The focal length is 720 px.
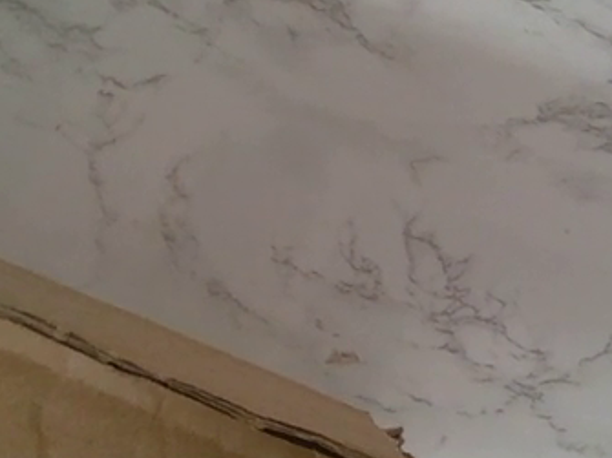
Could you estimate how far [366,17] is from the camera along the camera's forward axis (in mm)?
326

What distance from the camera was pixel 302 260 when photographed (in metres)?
0.295

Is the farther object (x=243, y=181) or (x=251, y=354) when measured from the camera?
(x=243, y=181)

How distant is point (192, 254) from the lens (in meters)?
0.299

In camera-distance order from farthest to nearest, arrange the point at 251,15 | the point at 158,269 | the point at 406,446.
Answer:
the point at 251,15 → the point at 158,269 → the point at 406,446

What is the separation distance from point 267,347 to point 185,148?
0.093 metres

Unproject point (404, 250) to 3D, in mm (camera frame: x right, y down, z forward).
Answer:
(41, 9, 292)

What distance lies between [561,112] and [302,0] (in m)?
0.128

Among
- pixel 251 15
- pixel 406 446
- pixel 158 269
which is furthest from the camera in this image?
pixel 251 15

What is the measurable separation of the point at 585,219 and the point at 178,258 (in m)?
0.169

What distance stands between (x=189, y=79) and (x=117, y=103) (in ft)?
0.106

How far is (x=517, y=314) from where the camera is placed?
28.1 cm

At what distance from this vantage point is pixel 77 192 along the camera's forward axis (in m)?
0.311

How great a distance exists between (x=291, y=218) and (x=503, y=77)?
0.370 feet

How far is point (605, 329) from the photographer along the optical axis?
27.6cm

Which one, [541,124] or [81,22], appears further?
[81,22]

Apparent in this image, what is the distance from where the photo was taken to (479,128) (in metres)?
0.305

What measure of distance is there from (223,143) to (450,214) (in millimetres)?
101

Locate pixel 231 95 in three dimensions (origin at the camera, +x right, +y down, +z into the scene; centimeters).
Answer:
(-3.2, -5.8, 31.9)

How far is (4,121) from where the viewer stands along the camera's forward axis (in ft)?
1.063

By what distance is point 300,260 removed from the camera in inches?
11.62

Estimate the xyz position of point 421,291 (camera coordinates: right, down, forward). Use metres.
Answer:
(0.047, 0.025, 0.287)

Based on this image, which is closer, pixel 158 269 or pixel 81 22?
pixel 158 269
